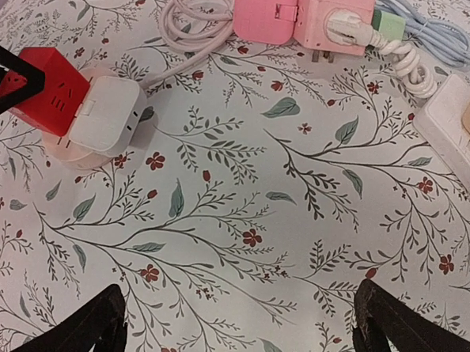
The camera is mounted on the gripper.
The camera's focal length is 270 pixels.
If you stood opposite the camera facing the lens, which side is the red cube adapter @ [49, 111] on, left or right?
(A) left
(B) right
(B) right
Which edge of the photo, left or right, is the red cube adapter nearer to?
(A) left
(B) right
(A) left
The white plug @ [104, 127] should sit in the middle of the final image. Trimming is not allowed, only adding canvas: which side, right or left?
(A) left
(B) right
(A) left
